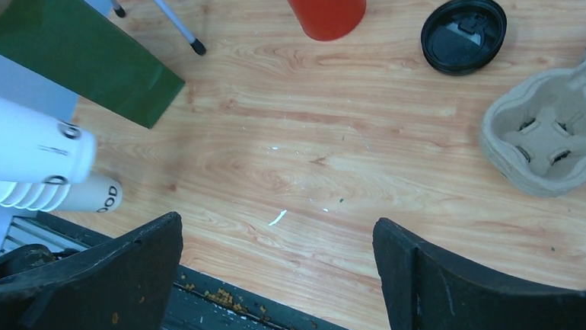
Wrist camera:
Please estimate how far the top cup seen at column 30, row 148 lies ahead of the gripper tips along its pointing axis. In cm, please. Format: JSON
Answer:
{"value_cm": 14.1}
How far forward until the jaws are level with the lid (cm)? Format: JSON
Answer:
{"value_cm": 31.8}
The top cup seen at column 30, row 148, left of the hand or right of it? Format: JSON
Answer:
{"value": "left"}
Side offset from my fingertips to the lid (cm)? Format: JSON Use signs: + is right.
Answer:
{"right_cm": 22.0}
